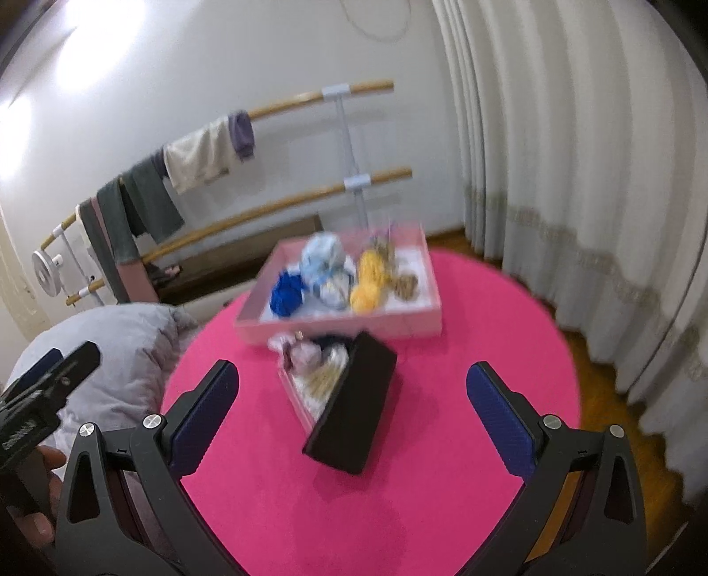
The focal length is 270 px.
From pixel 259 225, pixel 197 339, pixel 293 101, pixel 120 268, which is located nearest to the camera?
pixel 197 339

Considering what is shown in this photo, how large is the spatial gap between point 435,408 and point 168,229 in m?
1.428

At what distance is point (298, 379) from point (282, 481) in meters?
0.117

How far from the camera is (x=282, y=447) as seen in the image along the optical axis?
0.248 m

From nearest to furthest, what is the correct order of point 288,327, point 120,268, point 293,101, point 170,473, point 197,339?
point 170,473, point 288,327, point 197,339, point 293,101, point 120,268

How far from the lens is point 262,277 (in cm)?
46.6

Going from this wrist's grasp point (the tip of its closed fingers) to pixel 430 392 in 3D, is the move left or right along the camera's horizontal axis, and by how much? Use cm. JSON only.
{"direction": "right", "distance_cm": 8.5}

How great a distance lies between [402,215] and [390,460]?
175.7 cm

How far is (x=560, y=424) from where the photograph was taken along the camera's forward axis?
5.8 cm

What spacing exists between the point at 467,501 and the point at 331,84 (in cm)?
169.7

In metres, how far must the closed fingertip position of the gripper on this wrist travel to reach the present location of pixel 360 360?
0.138

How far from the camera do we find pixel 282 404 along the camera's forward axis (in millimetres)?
295

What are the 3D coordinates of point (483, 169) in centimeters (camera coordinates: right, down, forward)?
(74.5, -65.3, 131.3)

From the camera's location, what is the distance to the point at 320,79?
119.0 cm

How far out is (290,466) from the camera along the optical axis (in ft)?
0.752

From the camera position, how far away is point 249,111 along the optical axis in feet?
3.340

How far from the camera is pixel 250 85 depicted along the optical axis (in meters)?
1.116

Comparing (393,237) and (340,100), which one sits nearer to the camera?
(393,237)

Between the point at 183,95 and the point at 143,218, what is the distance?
28.40 inches

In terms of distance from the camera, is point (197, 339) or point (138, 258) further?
point (138, 258)

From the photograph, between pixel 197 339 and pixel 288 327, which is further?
pixel 197 339

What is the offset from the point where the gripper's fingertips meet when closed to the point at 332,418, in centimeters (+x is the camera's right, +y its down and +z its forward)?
(-1.7, 8.2, 9.4)

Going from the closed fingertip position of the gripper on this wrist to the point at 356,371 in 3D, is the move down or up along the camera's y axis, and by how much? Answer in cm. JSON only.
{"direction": "down", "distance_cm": 4.5}

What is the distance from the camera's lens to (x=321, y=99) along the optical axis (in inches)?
41.50

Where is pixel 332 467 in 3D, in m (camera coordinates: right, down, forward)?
(-0.016, 0.160, 0.203)

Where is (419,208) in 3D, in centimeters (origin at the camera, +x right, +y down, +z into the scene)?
(47.6, -53.7, 181.9)

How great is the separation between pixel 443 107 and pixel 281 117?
1.014 metres
